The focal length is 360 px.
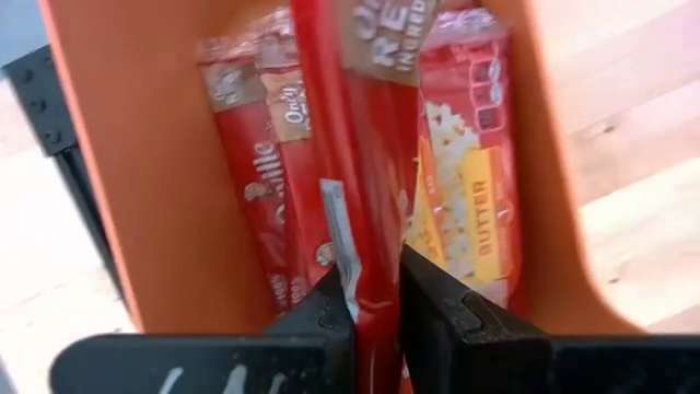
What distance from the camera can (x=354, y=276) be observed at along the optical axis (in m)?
0.07

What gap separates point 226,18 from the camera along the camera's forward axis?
22.1cm

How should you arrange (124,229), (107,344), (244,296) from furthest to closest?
(244,296) → (124,229) → (107,344)

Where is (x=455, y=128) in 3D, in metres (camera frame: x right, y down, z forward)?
(0.049, -0.034, 0.169)

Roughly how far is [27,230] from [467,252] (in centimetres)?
29.9

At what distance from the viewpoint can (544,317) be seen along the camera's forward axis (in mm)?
201

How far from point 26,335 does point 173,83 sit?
9.03 inches

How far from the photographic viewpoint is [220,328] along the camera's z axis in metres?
0.17

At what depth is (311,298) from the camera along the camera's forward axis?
2.74 inches

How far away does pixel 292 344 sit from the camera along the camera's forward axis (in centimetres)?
3.5

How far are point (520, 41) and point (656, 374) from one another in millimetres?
167

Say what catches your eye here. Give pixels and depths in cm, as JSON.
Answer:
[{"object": "red flat popcorn bag", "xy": [366, 142], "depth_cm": 6.4}]

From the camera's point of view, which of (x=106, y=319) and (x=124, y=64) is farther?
(x=106, y=319)

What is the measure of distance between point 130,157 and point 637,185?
29.4 centimetres

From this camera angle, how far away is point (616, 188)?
0.772 ft

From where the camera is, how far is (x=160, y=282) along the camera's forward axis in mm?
138

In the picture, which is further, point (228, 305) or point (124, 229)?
point (228, 305)

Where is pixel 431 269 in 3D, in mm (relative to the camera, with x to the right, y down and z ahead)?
(19, 16, 84)
